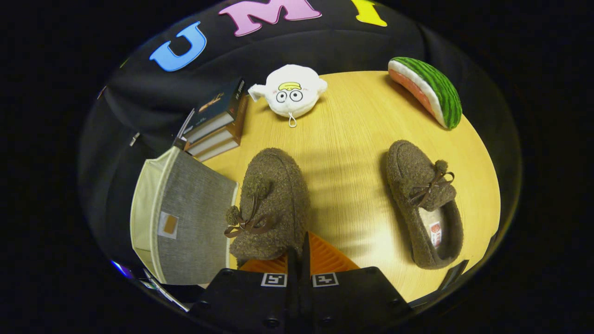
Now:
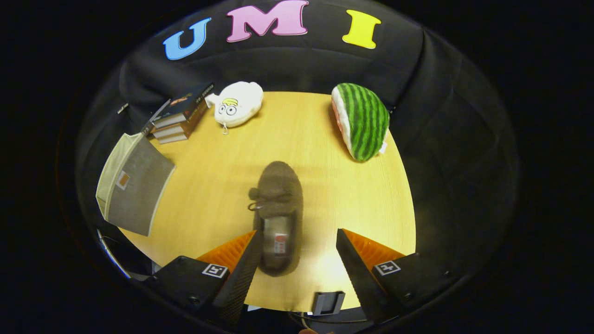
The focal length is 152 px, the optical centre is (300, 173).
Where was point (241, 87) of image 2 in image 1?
[292, 70]
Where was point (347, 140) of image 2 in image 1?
[437, 109]
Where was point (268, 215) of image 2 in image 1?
[438, 203]
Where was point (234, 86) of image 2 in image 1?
[281, 71]
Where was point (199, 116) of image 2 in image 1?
[242, 117]
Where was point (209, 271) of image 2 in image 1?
on the gripper
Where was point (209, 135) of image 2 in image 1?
[269, 134]
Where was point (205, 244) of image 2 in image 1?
hidden
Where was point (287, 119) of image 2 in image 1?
[357, 98]
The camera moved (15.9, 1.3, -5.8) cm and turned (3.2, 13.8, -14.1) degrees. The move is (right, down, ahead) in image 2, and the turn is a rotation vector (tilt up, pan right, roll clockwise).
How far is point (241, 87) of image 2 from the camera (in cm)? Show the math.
Match in image 1: (292, 70)
Lens distortion: too large to triangulate
Depth ~ 38.0 cm
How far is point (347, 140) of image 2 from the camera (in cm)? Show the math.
Match in image 1: (437, 109)
Lens distortion: too large to triangulate
Depth ~ 32.6 cm
